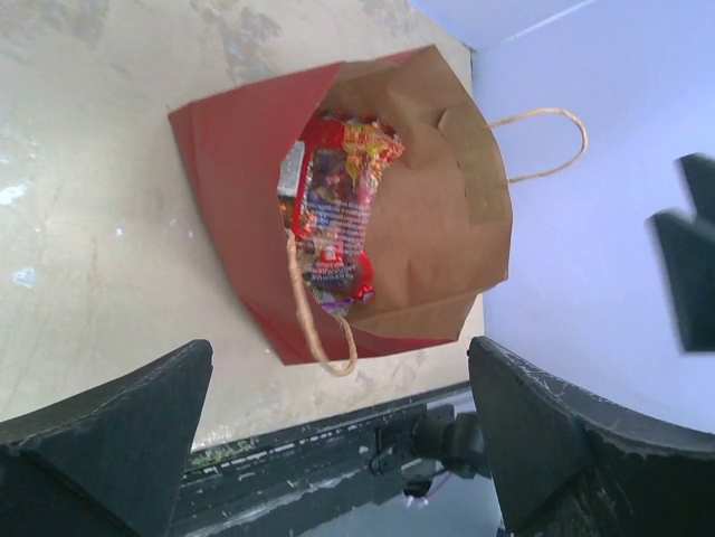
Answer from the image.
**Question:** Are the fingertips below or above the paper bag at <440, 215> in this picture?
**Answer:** below

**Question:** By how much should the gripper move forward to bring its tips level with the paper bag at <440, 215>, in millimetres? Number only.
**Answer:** 313

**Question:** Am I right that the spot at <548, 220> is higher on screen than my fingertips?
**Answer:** yes

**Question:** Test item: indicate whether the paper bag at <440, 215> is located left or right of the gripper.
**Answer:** right

